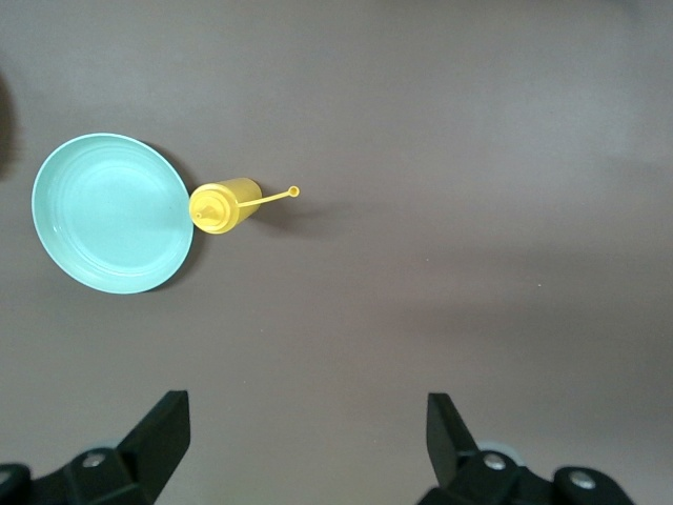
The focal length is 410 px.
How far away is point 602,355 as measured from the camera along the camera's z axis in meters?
0.56

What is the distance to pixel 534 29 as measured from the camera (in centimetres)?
46.8

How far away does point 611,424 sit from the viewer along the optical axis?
587mm

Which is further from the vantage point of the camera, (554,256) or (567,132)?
(554,256)

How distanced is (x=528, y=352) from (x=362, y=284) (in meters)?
0.25

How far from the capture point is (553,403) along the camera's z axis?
0.58m

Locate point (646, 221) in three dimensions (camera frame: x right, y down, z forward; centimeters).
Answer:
(39.5, -4.2, 51.8)

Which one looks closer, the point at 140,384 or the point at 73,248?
the point at 73,248

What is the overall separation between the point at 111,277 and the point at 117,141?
0.17m

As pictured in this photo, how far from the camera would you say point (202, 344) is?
1.853 feet

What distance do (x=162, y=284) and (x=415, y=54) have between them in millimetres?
434

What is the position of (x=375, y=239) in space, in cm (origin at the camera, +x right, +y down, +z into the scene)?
(4.7, -1.9, 52.6)

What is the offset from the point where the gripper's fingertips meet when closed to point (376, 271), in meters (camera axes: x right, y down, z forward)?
(0.061, -0.036, 0.373)

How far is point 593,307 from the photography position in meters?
0.55

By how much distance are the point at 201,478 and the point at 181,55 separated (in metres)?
0.59

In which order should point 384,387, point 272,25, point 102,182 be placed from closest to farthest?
1. point 272,25
2. point 102,182
3. point 384,387

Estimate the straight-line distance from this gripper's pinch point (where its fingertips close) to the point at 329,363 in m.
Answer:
0.41

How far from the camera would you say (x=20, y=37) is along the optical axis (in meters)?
0.48

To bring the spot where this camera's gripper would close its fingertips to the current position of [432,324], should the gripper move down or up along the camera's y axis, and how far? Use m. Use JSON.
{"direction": "down", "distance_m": 0.036}

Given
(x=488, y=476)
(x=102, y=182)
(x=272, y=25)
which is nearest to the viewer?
(x=488, y=476)

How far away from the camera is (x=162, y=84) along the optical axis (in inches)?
19.16

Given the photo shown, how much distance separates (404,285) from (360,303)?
0.06 m

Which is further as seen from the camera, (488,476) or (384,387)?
(384,387)

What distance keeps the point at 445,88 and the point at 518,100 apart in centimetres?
9.1

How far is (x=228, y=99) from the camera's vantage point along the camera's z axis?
48.9 cm

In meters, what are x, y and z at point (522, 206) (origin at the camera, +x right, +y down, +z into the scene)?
(0.233, -0.060, 0.515)

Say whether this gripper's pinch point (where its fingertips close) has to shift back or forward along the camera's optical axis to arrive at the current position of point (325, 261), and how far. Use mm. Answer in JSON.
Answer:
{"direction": "forward", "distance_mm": 370}
